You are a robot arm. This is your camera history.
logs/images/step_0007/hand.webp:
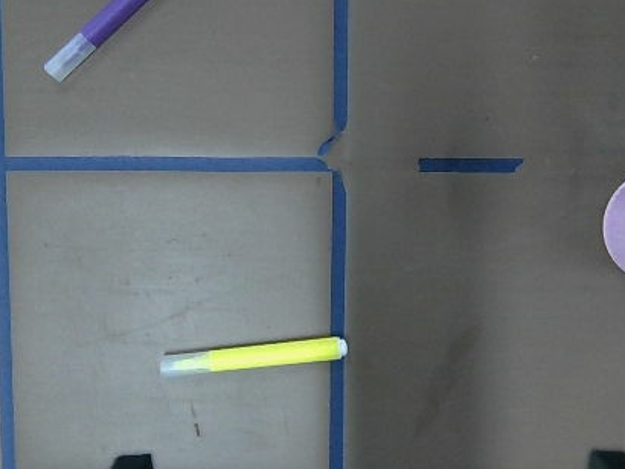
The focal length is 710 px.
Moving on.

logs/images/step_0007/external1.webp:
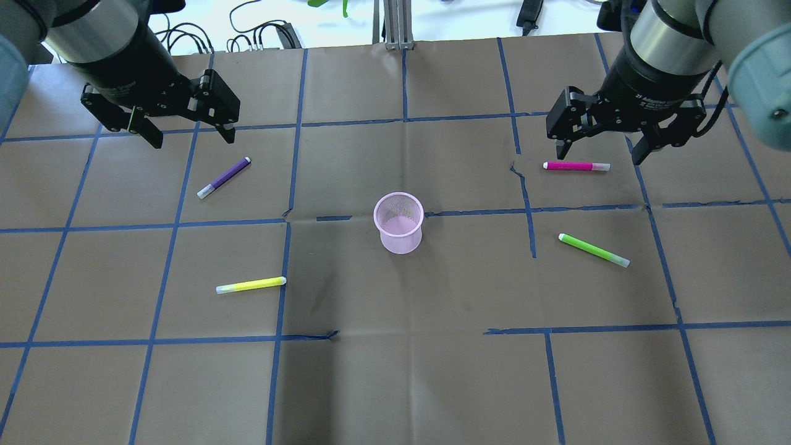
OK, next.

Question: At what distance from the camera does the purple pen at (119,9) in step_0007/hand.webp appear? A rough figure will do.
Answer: ~47 cm

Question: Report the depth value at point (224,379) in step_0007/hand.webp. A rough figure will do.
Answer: ~52 cm

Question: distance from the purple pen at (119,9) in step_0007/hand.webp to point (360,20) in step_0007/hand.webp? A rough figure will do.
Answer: ~16 cm

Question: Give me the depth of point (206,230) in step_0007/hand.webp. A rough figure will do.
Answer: ~50 cm

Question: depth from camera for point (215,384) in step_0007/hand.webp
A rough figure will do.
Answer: ~52 cm

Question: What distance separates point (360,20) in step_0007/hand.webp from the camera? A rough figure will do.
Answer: ~48 cm

